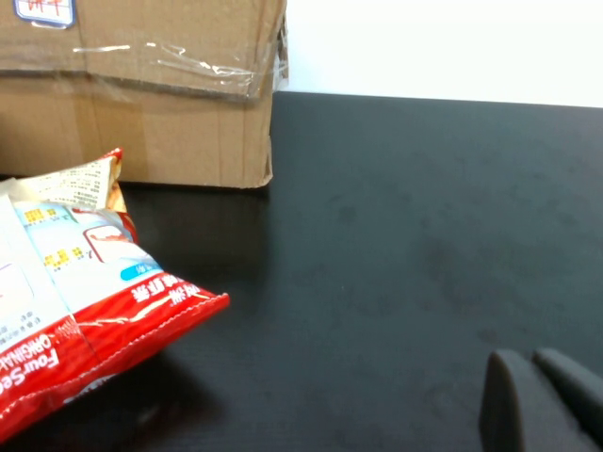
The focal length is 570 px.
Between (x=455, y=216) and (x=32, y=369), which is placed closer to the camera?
(x=32, y=369)

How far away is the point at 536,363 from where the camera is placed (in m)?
0.11

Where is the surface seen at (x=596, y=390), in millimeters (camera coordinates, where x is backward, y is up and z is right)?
(-95, -25, 49)

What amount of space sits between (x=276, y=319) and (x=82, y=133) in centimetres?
23.7

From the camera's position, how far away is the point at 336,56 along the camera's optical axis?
652 millimetres

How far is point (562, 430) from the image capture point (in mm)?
83

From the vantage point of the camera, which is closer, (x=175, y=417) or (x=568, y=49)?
(x=175, y=417)

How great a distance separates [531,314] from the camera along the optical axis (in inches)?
13.76

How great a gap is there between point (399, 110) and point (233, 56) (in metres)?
0.28

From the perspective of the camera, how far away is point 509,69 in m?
0.65

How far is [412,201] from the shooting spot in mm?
460

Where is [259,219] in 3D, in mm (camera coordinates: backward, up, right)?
(-432, 14, -30)

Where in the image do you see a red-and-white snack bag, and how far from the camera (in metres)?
[66,302], 0.277 metres

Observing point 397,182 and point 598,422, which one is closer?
point 598,422

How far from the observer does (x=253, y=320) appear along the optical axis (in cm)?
34.0

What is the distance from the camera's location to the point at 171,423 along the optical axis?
0.922 feet

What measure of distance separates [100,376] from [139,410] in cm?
3.3

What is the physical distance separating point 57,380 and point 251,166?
245 millimetres
